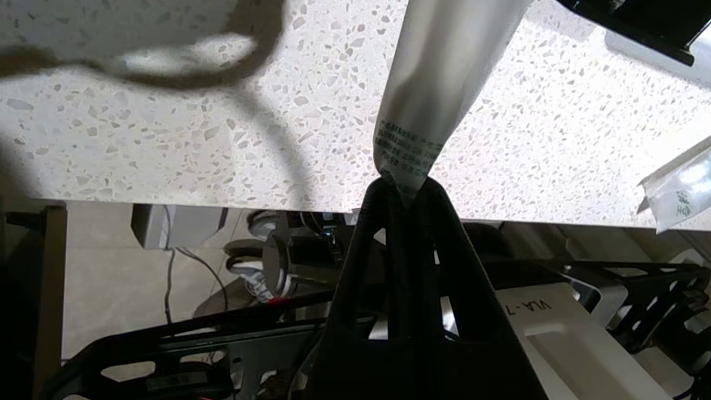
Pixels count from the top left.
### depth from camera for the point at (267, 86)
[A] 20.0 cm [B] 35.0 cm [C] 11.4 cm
[A]

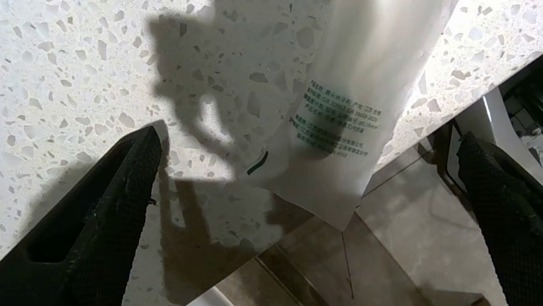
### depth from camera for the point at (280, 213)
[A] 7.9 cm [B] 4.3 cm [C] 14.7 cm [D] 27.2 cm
[C]

